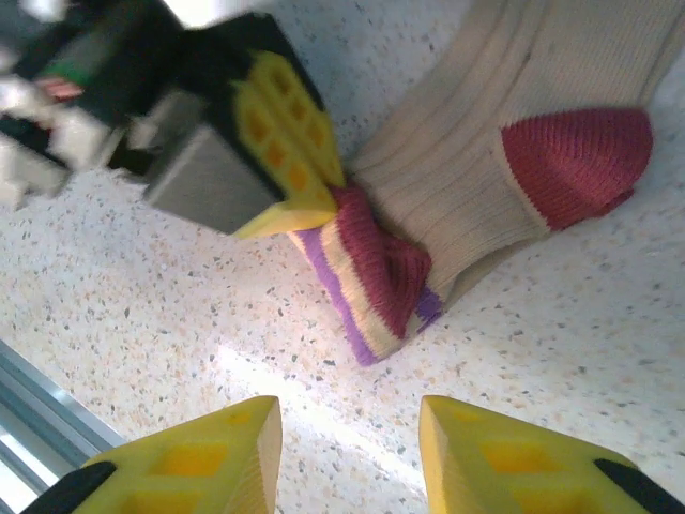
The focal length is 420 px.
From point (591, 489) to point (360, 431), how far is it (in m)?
0.141

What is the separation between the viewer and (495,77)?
162 mm

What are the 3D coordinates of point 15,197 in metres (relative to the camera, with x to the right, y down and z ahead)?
(-0.097, -0.019, 0.123)

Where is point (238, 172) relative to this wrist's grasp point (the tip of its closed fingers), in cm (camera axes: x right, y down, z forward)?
(-3.4, -6.2, 3.5)

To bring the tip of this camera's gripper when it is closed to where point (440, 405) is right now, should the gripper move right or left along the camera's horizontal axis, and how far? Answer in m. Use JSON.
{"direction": "right", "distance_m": 0.018}

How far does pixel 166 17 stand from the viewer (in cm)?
11.0

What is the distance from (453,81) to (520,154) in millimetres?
41

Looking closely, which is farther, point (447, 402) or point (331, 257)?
point (331, 257)

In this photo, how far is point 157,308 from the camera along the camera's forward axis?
0.749 ft

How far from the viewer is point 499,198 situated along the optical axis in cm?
16.2

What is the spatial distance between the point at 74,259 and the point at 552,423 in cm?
26.9

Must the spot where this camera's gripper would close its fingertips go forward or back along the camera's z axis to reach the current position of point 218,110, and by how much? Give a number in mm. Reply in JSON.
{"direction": "forward", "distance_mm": 25}

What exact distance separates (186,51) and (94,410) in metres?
0.214

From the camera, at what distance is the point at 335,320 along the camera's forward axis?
193 millimetres

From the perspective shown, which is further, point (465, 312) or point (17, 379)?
point (17, 379)

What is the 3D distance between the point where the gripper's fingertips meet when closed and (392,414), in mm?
97

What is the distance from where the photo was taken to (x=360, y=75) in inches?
7.73

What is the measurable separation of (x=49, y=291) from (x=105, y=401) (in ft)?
0.260

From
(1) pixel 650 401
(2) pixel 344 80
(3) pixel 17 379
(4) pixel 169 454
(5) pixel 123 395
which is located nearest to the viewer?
(4) pixel 169 454

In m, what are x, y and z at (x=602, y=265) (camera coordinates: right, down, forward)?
(0.098, 0.001, 0.158)

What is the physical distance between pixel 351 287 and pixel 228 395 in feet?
0.324

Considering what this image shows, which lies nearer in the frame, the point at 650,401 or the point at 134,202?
the point at 650,401

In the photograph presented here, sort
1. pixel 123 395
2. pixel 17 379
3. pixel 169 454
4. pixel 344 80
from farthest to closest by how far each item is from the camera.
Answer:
pixel 17 379
pixel 123 395
pixel 344 80
pixel 169 454

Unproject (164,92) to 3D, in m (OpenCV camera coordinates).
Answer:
(-0.049, -0.046, 0.114)

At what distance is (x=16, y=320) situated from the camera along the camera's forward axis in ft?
0.872

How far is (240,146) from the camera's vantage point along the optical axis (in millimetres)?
123

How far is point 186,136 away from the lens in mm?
123
